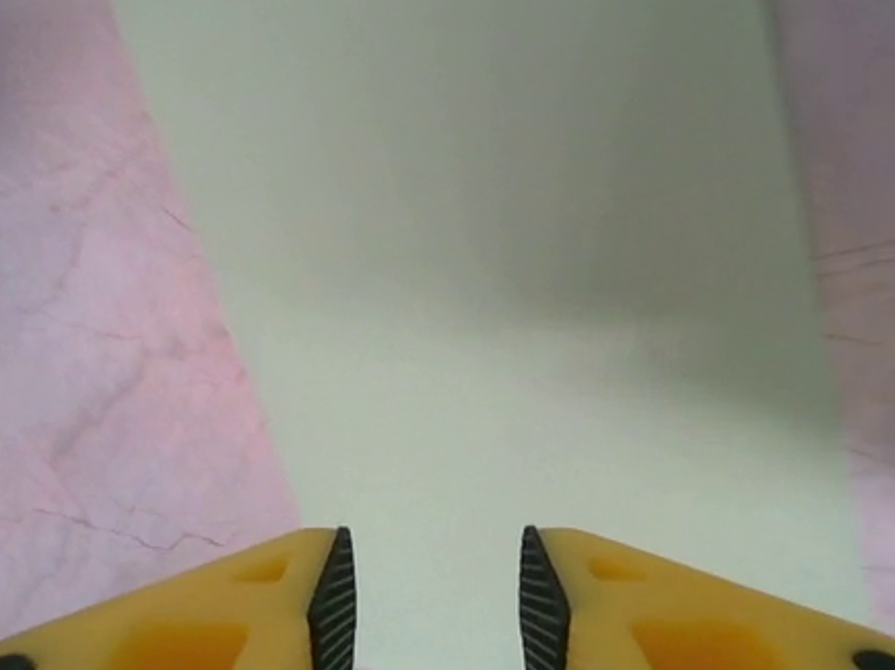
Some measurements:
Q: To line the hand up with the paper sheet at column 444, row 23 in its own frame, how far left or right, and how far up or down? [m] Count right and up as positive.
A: 0.001, 0.053
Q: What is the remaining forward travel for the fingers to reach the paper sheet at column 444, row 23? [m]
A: 0.046
